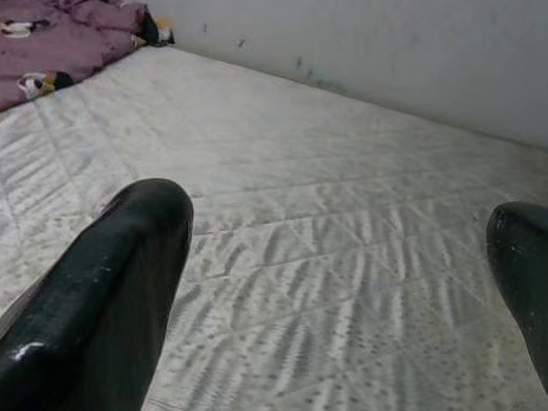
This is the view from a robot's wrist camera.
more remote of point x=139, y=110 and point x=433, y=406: point x=139, y=110
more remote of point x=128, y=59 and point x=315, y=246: point x=128, y=59
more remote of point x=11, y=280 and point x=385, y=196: point x=385, y=196
